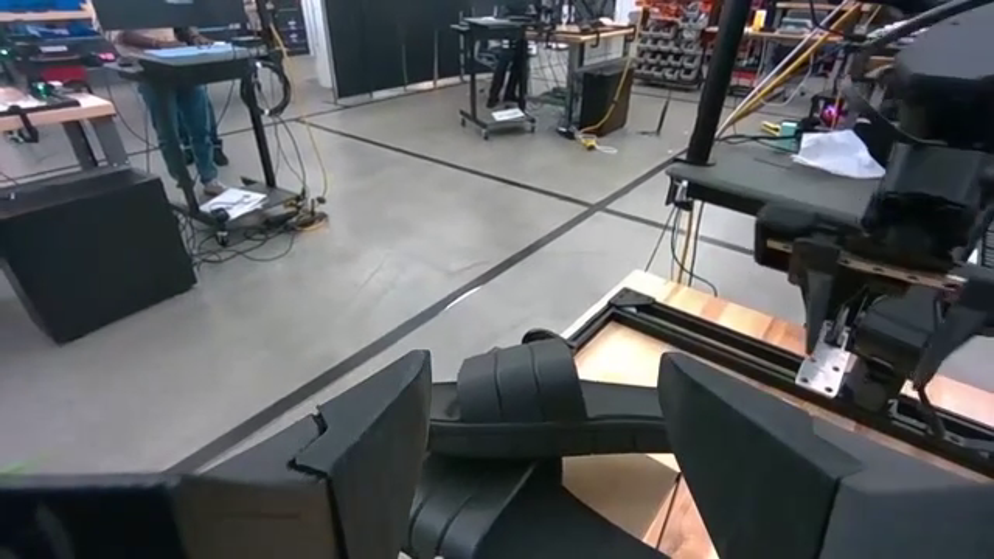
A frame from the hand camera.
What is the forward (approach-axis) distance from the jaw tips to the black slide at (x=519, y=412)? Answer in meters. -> 0.206 m
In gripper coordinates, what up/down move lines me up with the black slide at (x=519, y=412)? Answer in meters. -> down: 0.151 m
